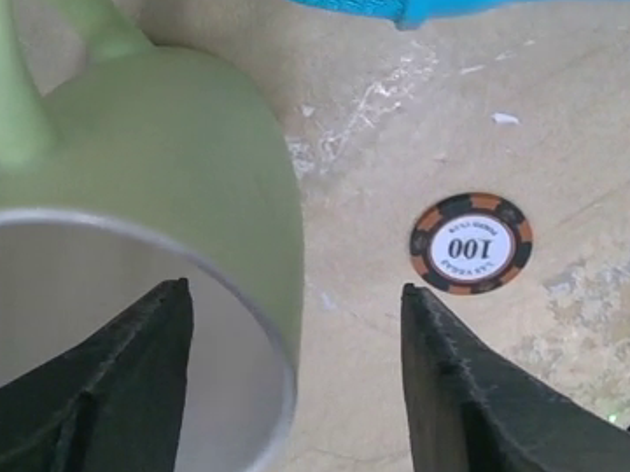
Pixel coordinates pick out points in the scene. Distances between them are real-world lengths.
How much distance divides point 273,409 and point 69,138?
65 mm

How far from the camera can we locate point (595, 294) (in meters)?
0.260

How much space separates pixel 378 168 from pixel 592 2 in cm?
7.8

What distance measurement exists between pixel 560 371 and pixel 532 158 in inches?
3.73

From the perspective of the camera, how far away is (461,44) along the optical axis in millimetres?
208

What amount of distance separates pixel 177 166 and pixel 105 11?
0.184 feet

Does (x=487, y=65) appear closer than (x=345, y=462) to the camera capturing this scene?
Yes

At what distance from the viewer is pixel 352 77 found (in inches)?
8.47

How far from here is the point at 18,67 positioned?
0.413 feet

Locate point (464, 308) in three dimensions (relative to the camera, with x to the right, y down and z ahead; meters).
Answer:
(0.052, 0.025, 0.265)

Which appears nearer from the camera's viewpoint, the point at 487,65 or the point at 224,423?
the point at 224,423

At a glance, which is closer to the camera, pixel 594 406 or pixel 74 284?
pixel 74 284

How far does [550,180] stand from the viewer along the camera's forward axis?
9.19 inches

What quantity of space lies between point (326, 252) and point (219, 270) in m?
0.127

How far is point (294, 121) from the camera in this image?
22.4 centimetres

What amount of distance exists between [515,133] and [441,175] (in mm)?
26

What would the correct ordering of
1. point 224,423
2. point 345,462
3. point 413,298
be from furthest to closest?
point 345,462 → point 224,423 → point 413,298

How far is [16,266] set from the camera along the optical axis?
0.586 feet

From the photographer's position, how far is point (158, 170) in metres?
0.139

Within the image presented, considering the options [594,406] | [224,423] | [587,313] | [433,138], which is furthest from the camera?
[594,406]

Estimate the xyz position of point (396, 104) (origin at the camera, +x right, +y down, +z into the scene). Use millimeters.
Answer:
(24, -39, 220)

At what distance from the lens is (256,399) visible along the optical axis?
160 millimetres

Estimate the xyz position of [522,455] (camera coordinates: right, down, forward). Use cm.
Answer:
(1.9, 2.0, 6.8)
